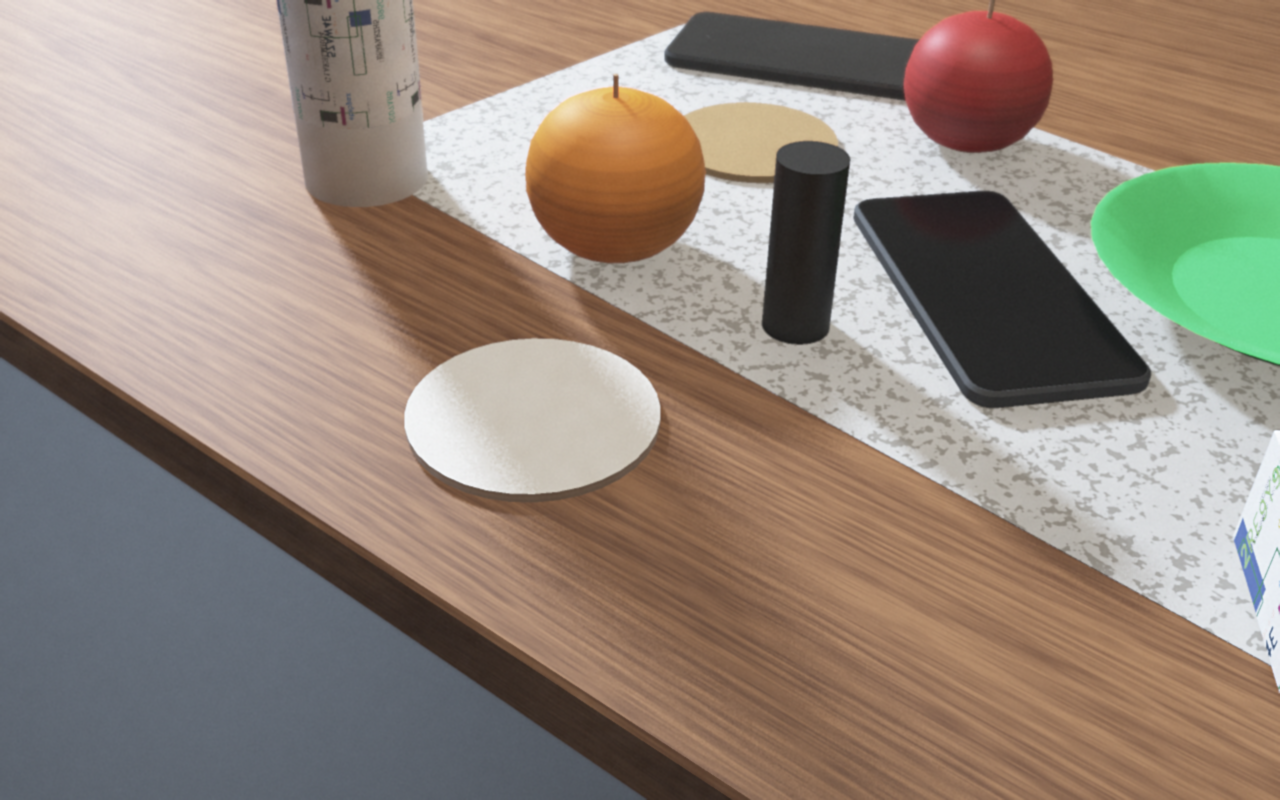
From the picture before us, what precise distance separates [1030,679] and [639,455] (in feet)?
0.504

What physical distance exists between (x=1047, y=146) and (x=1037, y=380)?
0.752ft

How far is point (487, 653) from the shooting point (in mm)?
408

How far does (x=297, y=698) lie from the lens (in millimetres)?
1219

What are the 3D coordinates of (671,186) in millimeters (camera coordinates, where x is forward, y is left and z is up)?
(539, -13, 88)

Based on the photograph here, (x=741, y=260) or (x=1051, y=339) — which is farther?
(x=741, y=260)

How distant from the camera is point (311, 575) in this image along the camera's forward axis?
1348mm

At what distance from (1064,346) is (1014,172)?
0.168 m

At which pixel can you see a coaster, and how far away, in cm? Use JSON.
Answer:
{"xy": [751, 137], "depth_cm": 67.5}

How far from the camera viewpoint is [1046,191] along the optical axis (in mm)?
641

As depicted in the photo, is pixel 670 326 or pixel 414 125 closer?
pixel 670 326

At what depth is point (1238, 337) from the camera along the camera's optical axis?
53.3cm

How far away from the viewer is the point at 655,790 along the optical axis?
382 mm

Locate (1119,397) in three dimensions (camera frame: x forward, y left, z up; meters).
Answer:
(0.506, -0.186, 0.001)

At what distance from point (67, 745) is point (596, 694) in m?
0.960

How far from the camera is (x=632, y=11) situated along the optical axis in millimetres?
829

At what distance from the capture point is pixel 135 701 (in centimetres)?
121.3

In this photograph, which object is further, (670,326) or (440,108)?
(440,108)
